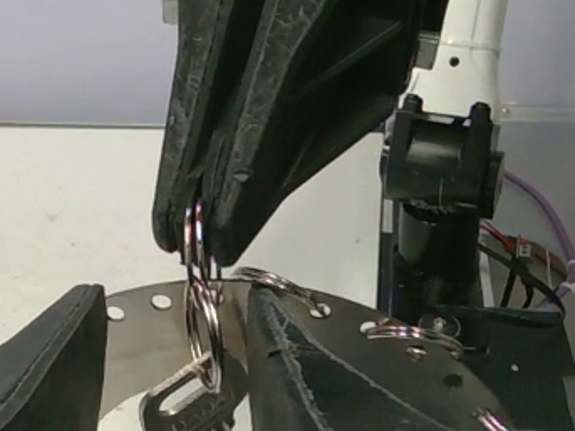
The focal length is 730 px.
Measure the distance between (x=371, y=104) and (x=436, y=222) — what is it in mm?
390

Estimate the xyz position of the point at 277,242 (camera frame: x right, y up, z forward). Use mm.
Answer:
(-11, -25, 669)

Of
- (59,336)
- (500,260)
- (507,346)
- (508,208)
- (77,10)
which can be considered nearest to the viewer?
(59,336)

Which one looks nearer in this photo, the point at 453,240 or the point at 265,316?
the point at 265,316

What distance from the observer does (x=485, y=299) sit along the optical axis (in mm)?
603

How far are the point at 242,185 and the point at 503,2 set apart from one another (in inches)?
16.52

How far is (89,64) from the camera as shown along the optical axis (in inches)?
35.12

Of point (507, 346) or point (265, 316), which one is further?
point (507, 346)

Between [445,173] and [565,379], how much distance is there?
0.166m

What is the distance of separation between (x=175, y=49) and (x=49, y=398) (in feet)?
2.670

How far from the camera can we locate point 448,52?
1.684 feet

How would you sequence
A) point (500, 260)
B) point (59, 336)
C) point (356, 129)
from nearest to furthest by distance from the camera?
1. point (59, 336)
2. point (356, 129)
3. point (500, 260)

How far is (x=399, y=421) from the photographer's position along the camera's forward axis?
0.268ft

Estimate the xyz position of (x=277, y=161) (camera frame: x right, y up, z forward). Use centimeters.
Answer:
(-0.2, 1.1, 15.2)

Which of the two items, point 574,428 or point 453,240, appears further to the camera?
point 453,240

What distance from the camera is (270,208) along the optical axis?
0.510 ft

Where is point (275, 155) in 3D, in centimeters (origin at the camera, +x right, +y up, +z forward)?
(-0.3, 1.2, 15.0)

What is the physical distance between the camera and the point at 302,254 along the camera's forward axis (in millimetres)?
656

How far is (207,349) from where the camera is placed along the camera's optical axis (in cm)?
14.7

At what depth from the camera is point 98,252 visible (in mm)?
661

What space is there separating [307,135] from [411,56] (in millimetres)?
40

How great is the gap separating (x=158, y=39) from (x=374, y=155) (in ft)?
0.969

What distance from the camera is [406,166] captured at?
1.728 ft
